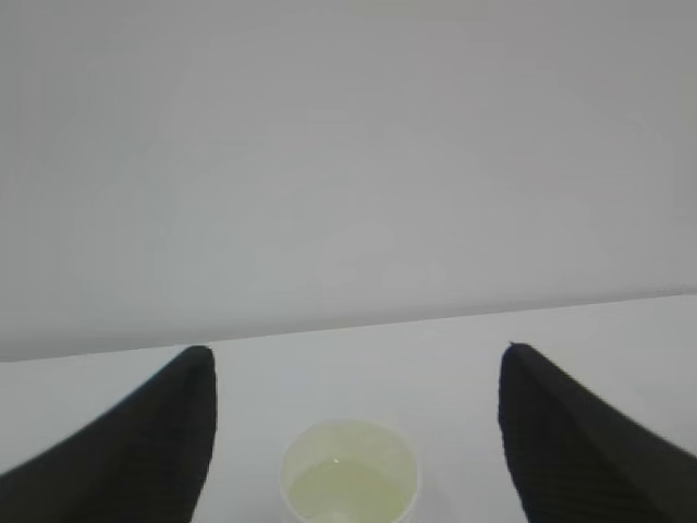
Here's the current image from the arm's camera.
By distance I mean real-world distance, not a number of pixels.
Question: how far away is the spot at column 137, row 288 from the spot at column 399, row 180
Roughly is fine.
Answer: 26 cm

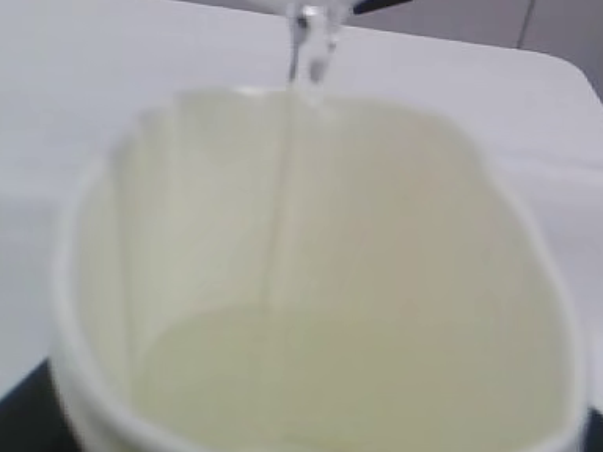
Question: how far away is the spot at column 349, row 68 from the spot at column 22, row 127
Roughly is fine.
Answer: 20 cm

